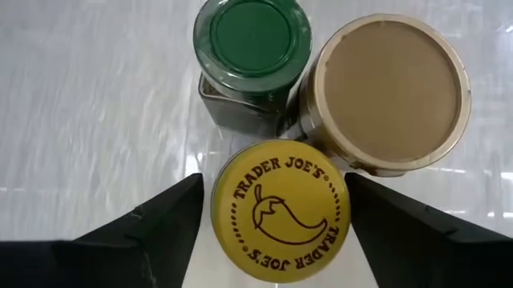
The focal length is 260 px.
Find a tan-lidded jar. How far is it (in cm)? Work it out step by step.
Position in the image: (383, 101)
Edges: (316, 61), (460, 136)
Size in the image = √((460 − 316)² + (136 − 61)²) = 162 px
Actual size ≈ 5.9 cm
Depth = focal length × actual size / size in the image = 260 × 5.9 / 162 = 9.5 cm
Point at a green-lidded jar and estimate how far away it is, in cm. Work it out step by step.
Position in the image: (252, 32)
Edges: (196, 54), (309, 54)
Size in the image = 309 − 196 = 113 px
Actual size ≈ 4.3 cm
Depth = focal length × actual size / size in the image = 260 × 4.3 / 113 = 9.9 cm
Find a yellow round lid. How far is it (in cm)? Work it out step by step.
Position in the image: (280, 198)
Edges: (212, 211), (349, 211)
Size in the image = 349 − 212 = 137 px
Actual size ≈ 4.8 cm
Depth = focal length × actual size / size in the image = 260 × 4.8 / 137 = 9.1 cm
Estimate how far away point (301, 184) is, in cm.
9.1
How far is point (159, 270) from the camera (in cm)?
6.7
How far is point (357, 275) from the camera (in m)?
0.195
